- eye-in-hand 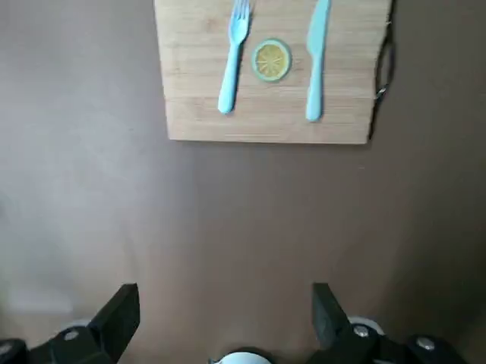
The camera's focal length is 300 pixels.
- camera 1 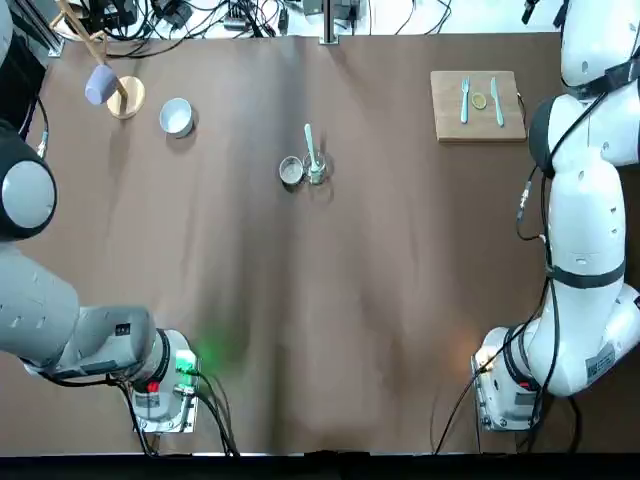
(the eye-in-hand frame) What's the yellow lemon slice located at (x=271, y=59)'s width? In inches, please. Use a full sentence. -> A gripper closing on the yellow lemon slice located at (x=271, y=59) needs an opening of about 2.3 inches.
